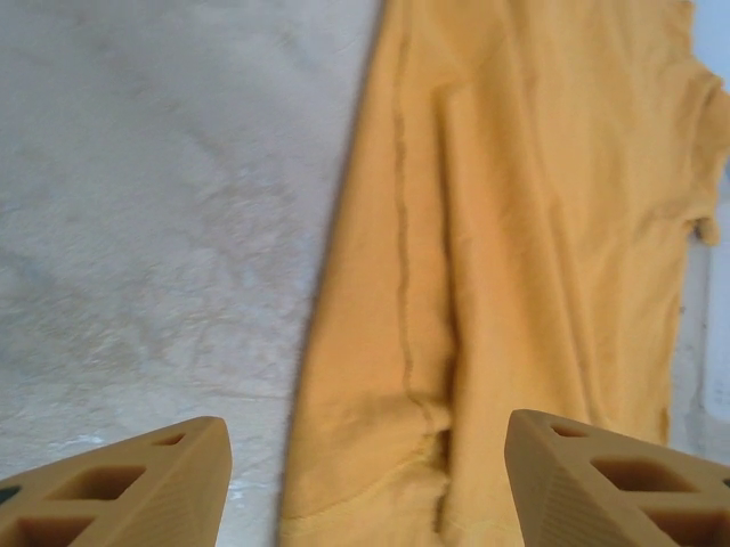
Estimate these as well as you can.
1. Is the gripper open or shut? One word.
Open
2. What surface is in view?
A mottled grey-white surface
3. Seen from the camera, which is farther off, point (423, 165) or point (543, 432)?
point (423, 165)
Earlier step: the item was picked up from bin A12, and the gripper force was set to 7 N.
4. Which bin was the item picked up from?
Bin A12
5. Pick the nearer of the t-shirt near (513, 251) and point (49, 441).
point (49, 441)
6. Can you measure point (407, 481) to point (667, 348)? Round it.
40 cm
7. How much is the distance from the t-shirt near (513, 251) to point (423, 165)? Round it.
9 cm
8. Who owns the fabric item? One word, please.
Unknown
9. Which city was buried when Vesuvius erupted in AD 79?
Pompeii was buried by the eruption of Vesuvius in AD 79.
